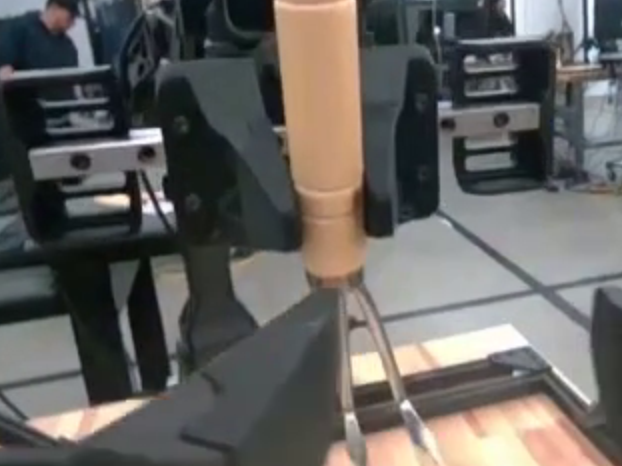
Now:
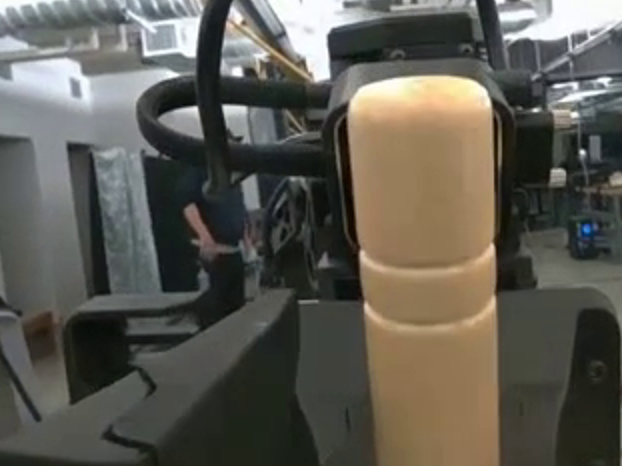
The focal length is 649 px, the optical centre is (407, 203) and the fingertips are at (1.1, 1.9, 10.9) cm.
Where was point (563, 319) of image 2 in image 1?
[398, 62]
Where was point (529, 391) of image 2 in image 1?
[376, 106]
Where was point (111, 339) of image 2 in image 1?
[33, 108]
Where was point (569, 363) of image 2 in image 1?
[402, 91]
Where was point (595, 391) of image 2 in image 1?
[418, 117]
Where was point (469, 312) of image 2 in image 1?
out of view
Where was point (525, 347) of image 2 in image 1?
[373, 79]
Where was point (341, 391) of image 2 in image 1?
[242, 111]
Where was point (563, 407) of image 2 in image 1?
[398, 117]
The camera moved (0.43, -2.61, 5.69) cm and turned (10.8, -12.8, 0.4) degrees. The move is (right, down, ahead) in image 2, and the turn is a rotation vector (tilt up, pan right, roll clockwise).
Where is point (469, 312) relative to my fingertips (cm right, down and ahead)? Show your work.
In image 1: out of view, so can't triangulate
Estimated depth ≈ 7.3 cm
Right of the camera = (x - centre x) × depth / focal length = (469 - 407) × 7.3 / 649 = 0.7 cm
Down from the camera = (y - centre y) × depth / focal length = (312 - 203) × 7.3 / 649 = 1.2 cm
Offset = (right, down, depth) - fingertips = (0.7, 1.2, 7.3) - (1.1, 1.9, 10.9) = (-0.4, -0.7, -3.6) cm
Would closing now pinch that exact spot? no
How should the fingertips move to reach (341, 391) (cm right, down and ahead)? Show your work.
In image 1: (242, 111)
Lens distortion: small
Corrected for the turn = (242, 111) rotated by (-10.8, 12.8, -0.4) degrees = (391, 236)
Disparity in y = 236 - 391 = -155 px
Pixels from centre = 236 - 203 = 33 px
Depth = (focal length × move down - pixels from centre × move ahead) / disparity = (649 × (-2.61) - 33 × 5.69) / (-155) = (-1693.89 - 187.77) / (-155) = -1881.66 / (-155) = 12.1 cm
Right of the camera = (x - centre x) × depth / focal length = (341 - 407) × 12.1 / 649 = -1.2 cm
Down from the camera = (y - centre y) × depth / focal length = (391 - 203) × 12.1 / 649 = 3.5 cm
Offset = (right, down, depth) - fingertips = (-1.2, 3.5, 12.1) - (1.1, 1.9, 10.9) = (-2.3, 1.6, 1.2) cm
Would closing now pinch that exact spot? no
